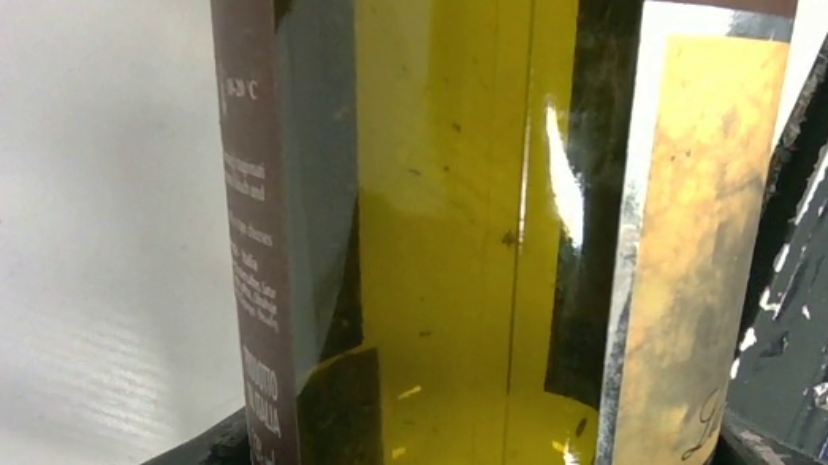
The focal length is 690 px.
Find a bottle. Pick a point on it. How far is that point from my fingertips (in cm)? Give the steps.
Where the fingertips would meet: at (483, 394), depth ≈ 14.9 cm
Bottle: at (502, 84), depth ≈ 6.5 cm
Forward = object depth - fingertip depth = 6.5 - 14.9 = -8.4 cm
Right of the fingertips ≈ 0.3 cm
Down from the fingertips ≈ -4.0 cm
Straight-line distance = √(forward² + right² + down²) = √((-8.4)² + 0.3² + (-4.0)²) = 9.3 cm
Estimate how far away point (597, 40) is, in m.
0.064
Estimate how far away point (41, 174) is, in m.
0.174
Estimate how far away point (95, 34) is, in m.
0.174
